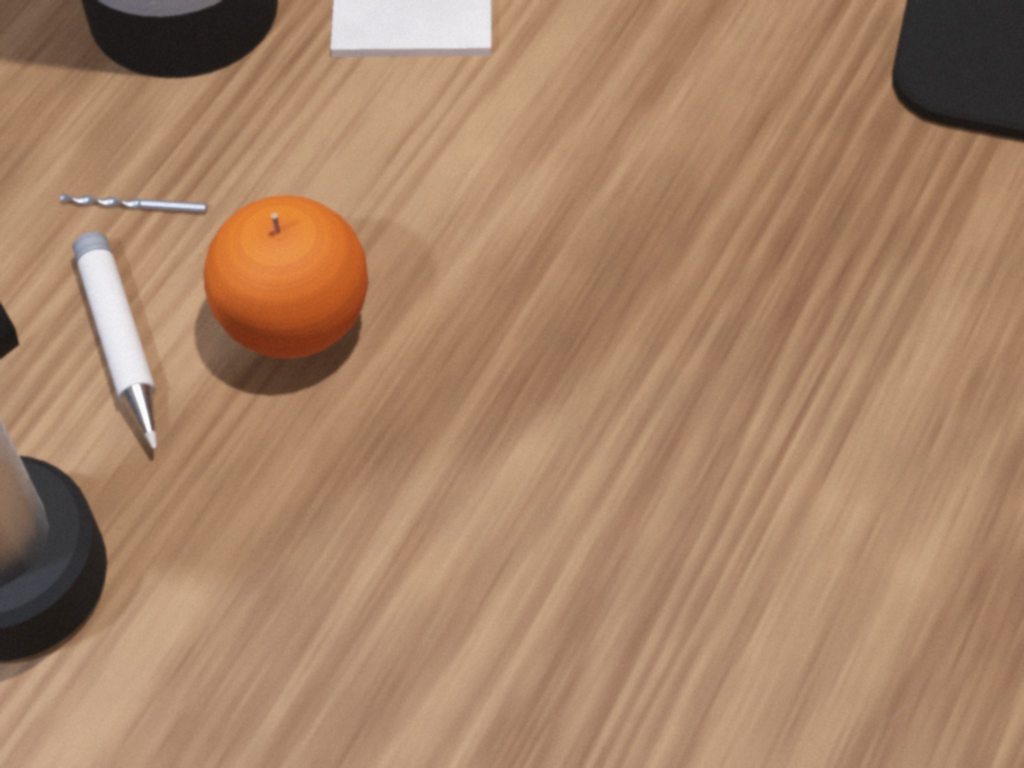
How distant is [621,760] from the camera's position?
637 mm

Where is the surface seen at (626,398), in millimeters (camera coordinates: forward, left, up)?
(717, -46, -6)

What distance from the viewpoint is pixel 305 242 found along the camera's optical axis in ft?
2.25

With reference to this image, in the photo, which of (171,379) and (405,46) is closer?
(171,379)

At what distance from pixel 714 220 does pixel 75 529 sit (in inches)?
11.66

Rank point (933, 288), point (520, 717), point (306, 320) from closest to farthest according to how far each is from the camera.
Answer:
point (520, 717)
point (306, 320)
point (933, 288)

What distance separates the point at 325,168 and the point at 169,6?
9.5 centimetres

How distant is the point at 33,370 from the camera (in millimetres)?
726

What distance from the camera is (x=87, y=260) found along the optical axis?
2.419 feet

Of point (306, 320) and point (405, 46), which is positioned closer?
point (306, 320)

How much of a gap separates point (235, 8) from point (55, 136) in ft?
0.32

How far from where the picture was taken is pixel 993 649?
0.66 metres

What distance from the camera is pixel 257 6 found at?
31.56 inches

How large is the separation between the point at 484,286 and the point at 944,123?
8.59 inches

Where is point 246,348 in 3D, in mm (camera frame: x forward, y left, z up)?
(708, 105, 14)

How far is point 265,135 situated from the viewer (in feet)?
2.59

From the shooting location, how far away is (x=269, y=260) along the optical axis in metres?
0.68

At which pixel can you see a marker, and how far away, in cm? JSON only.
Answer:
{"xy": [117, 330], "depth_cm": 71.8}
